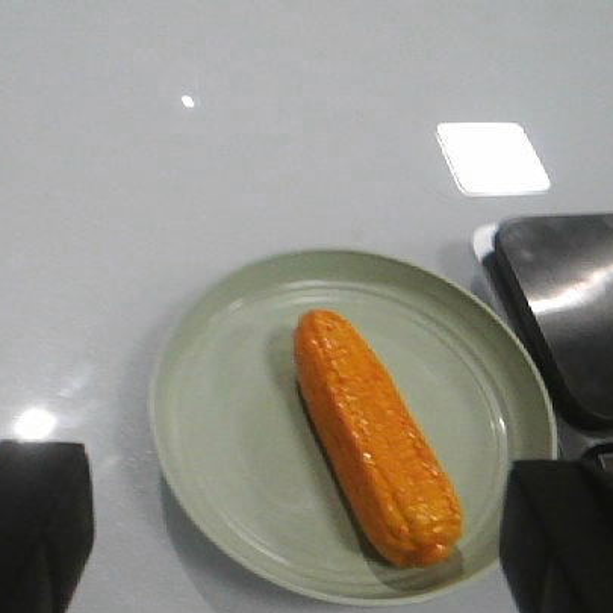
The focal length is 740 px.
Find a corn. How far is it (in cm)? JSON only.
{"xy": [398, 491], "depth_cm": 31.0}
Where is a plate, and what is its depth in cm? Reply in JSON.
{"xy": [244, 465], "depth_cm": 34.7}
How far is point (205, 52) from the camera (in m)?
0.552
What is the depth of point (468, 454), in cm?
37.2
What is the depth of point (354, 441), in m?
0.324
